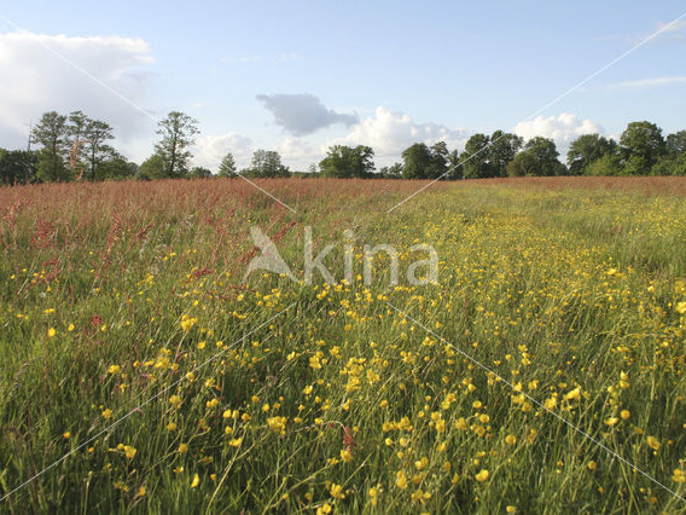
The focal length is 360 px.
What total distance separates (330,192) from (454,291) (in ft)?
24.5

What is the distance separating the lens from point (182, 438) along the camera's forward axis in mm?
1510

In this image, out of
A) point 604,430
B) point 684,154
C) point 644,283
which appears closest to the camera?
point 604,430

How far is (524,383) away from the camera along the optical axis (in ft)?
6.64

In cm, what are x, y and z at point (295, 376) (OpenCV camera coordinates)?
(-28, 69, 209)

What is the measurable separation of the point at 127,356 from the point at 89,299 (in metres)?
0.99

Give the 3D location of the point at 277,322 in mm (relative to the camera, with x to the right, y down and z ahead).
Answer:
(-488, 479, 2670)

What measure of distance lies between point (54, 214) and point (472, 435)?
6143mm

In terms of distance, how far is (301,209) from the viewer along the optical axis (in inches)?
321

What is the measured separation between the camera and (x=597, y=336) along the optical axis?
2755mm

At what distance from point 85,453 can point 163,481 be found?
0.36 m

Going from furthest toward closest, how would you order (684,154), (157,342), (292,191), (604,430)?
(684,154)
(292,191)
(157,342)
(604,430)

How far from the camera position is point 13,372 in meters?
1.84

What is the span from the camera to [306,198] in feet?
30.8

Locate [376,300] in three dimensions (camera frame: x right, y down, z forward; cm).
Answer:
(29, 38, 317)

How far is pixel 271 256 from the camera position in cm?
388

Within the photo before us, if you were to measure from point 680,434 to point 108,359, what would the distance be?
2.98 m

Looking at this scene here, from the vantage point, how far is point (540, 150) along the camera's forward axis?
2252 inches

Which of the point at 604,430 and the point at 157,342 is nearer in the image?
the point at 604,430

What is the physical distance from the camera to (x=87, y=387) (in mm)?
1784

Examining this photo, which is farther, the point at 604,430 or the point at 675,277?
the point at 675,277

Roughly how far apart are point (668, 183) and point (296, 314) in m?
19.7

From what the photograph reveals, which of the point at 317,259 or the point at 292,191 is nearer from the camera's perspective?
the point at 317,259
